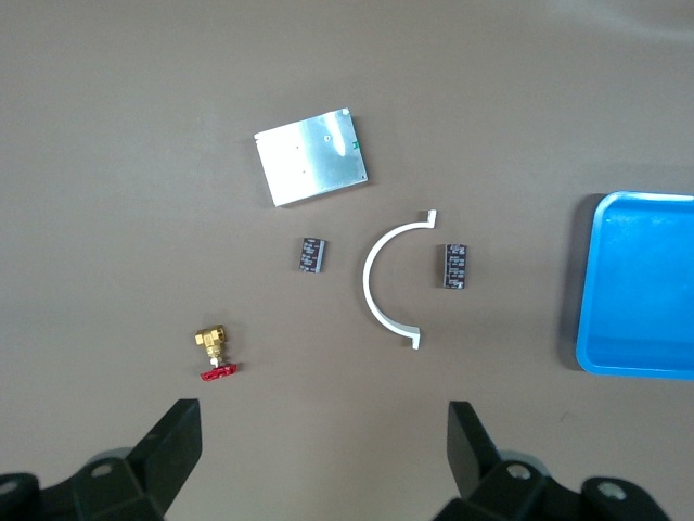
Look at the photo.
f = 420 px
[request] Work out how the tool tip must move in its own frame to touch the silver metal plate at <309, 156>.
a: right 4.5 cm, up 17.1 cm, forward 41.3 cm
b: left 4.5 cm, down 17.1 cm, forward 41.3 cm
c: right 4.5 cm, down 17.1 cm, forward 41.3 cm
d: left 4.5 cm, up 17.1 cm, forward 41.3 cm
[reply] d: left 4.5 cm, up 17.1 cm, forward 41.3 cm
